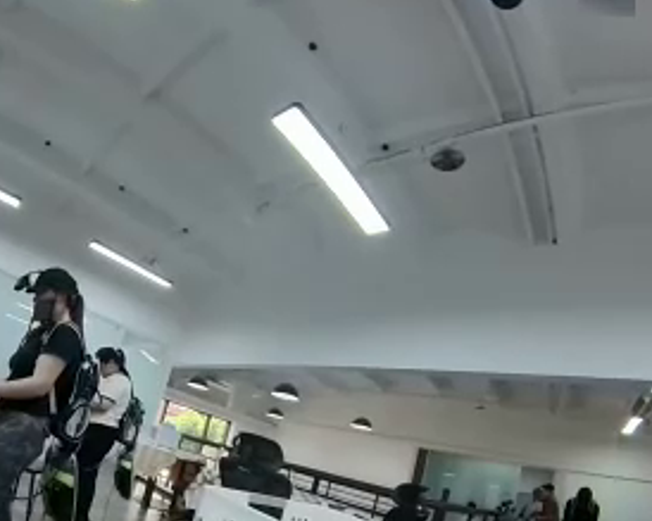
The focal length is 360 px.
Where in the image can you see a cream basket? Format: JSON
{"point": null}
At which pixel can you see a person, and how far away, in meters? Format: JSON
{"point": [8, 434], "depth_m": 0.91}
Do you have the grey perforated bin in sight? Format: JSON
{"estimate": false}
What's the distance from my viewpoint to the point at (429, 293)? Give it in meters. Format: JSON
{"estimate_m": 3.84}
